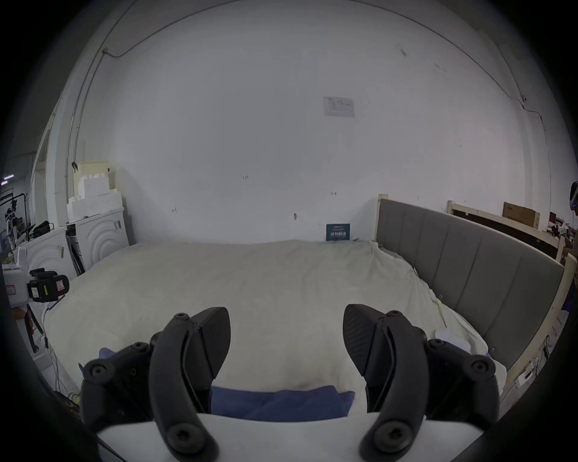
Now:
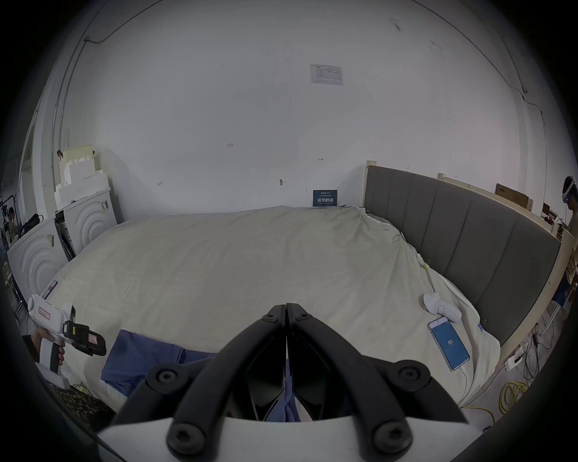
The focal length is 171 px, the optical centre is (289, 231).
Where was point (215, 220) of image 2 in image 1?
[229, 252]
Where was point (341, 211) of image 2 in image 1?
[354, 246]
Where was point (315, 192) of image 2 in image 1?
[328, 226]
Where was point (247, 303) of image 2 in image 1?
[267, 342]
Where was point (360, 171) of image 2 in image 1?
[372, 204]
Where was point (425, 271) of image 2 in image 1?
[437, 307]
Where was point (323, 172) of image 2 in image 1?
[336, 206]
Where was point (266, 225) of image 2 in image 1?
[281, 260]
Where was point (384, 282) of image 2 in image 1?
hidden
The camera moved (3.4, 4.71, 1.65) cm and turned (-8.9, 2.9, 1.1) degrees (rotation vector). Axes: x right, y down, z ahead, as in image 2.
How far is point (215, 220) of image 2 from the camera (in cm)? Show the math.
Match in image 1: (229, 252)
Lens distortion: small
With the camera's turn undone = (229, 252) rotated by (8.9, -2.9, -1.1) degrees = (220, 227)
Shift in y = 227 - 220 = 7 px, too small to triangulate
Estimated depth ≈ 97.5 cm
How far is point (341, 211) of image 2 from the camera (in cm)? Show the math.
Match in image 1: (354, 246)
Lens distortion: small
With the camera's turn undone = (354, 246) rotated by (8.9, -2.9, -1.1) degrees = (344, 218)
Shift in y = 218 - 211 = 7 px, too small to triangulate
Estimated depth ≈ 104.0 cm
